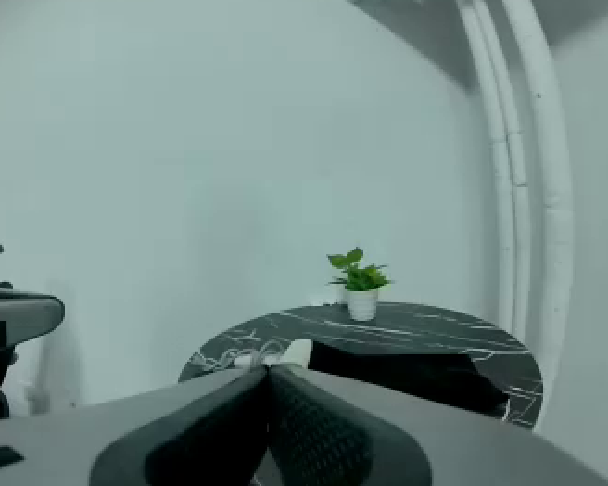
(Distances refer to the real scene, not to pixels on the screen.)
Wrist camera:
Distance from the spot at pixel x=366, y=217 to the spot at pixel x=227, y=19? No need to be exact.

96 centimeters

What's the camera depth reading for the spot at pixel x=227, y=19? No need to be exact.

89 centimeters

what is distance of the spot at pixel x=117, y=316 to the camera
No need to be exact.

91 centimeters

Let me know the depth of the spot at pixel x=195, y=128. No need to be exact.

91 centimeters

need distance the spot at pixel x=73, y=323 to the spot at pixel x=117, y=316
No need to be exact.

22 centimeters

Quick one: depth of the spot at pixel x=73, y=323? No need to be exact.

88 centimeters

